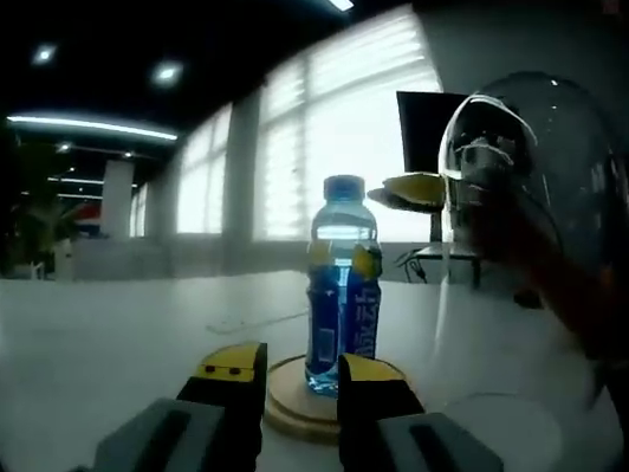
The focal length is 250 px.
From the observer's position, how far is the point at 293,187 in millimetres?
2039

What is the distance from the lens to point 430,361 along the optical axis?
11.16 inches

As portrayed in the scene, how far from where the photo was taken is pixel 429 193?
0.214 metres

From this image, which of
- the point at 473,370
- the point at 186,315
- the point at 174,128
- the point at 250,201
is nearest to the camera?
the point at 473,370

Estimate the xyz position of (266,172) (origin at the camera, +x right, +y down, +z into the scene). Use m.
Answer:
(-0.449, -0.604, 2.275)

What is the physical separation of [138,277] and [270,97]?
7.314ft

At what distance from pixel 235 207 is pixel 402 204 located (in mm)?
2535

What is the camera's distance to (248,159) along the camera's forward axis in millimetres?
2487

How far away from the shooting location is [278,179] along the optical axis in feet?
7.115

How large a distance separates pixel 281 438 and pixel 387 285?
2.644 feet

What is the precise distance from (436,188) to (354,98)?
1769 millimetres

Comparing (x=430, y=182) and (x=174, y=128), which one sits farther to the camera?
(x=174, y=128)

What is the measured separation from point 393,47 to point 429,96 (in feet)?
3.184

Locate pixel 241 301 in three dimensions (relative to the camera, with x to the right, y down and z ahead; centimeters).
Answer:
(-19.5, 17.5, 63.7)

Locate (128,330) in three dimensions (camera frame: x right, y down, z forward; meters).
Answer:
(-0.326, 0.167, 0.325)

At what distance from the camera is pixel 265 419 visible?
178 millimetres

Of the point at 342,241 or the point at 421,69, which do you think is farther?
the point at 421,69

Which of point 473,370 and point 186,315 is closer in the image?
point 473,370

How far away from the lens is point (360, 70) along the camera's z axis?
1.620 meters

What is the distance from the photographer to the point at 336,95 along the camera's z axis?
1775mm

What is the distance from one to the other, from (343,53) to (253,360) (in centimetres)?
231.0

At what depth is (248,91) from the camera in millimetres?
2592

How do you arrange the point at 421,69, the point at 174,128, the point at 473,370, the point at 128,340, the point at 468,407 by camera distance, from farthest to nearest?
the point at 174,128 → the point at 421,69 → the point at 128,340 → the point at 473,370 → the point at 468,407
